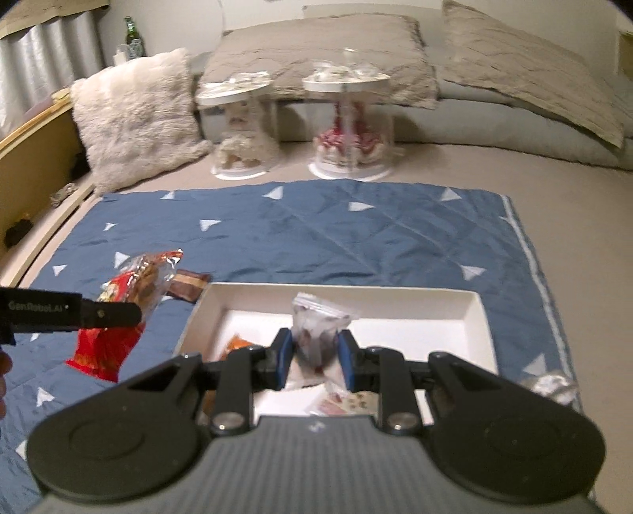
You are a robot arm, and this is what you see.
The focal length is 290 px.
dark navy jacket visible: false
the blue mat at x=317, y=233 depth value: 0.46 m
the white tray at x=479, y=316 camera range: 0.28 m
